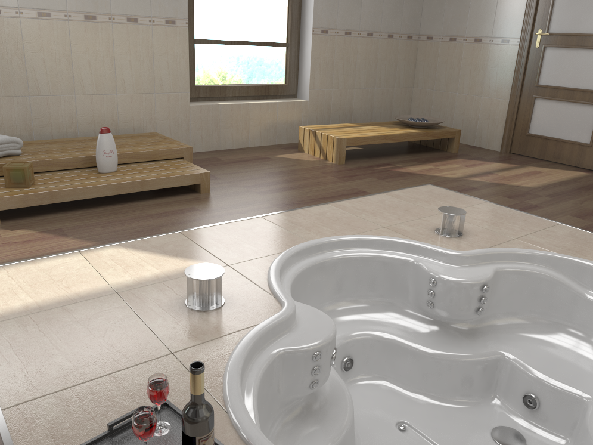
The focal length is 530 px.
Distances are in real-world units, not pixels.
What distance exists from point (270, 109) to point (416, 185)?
172 cm

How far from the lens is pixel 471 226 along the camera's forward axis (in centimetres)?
303

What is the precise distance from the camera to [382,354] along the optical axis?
8.65 ft

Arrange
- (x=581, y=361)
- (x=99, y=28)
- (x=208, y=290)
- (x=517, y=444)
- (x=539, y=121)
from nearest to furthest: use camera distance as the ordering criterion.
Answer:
1. (x=208, y=290)
2. (x=517, y=444)
3. (x=581, y=361)
4. (x=99, y=28)
5. (x=539, y=121)

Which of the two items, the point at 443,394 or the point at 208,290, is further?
the point at 443,394

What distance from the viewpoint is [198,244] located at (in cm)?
258

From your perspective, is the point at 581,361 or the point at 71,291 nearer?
the point at 71,291

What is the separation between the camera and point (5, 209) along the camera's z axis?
8.91 feet

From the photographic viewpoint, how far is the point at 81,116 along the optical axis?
3.91 meters

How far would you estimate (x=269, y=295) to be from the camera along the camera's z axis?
6.92 feet

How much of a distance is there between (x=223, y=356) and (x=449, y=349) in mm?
1283

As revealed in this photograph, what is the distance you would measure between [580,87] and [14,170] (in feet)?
14.6

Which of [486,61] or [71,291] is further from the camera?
[486,61]

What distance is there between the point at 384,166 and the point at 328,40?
4.94ft

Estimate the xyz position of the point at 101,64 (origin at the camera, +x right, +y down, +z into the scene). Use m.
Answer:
(-1.43, -1.16, 3.88)

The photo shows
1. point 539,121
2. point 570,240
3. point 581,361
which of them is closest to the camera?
point 581,361

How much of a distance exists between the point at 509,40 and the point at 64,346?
4790 millimetres

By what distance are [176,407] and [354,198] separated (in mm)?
2240

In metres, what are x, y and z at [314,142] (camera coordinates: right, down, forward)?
(0.16, -0.70, 4.62)

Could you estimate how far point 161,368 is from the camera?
1.62 metres

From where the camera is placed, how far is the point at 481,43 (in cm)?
523

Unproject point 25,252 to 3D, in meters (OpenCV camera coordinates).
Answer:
(-1.22, 0.14, 2.39)

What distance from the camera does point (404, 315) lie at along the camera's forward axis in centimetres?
272
